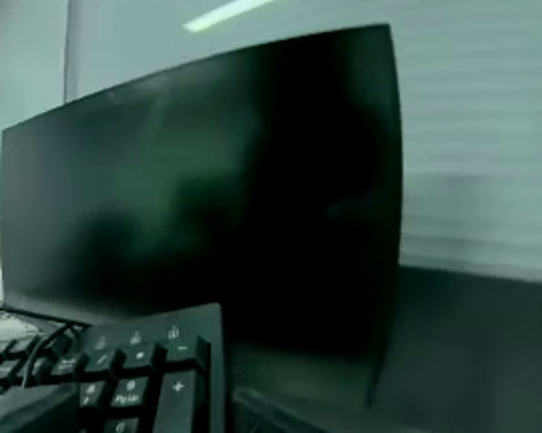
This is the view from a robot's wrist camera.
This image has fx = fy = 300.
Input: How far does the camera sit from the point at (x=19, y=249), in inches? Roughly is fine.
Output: approximately 15 in
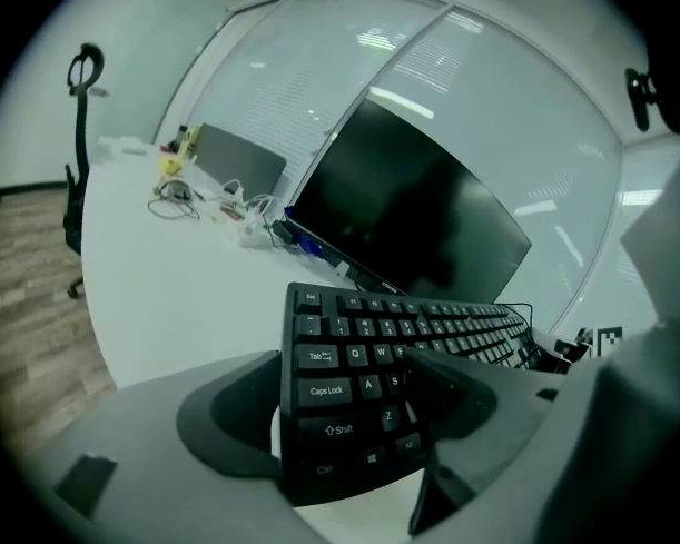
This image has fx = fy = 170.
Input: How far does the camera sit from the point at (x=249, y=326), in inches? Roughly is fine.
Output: approximately 9 in
